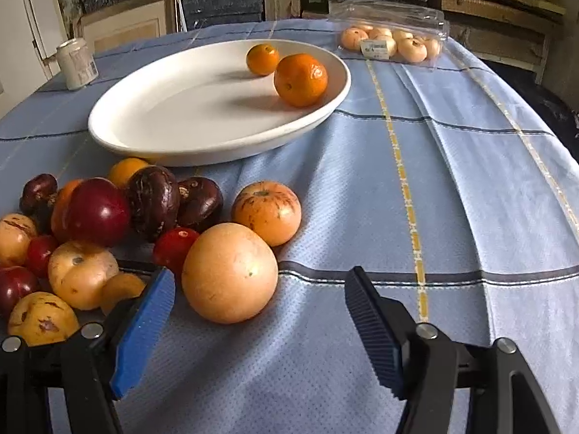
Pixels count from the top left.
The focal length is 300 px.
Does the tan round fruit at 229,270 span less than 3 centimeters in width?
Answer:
No
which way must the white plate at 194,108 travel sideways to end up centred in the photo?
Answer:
Right
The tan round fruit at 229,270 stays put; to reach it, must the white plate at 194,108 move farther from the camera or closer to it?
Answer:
Closer
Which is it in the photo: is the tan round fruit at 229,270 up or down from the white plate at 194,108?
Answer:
Down
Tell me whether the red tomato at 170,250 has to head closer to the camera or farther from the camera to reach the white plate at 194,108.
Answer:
Farther
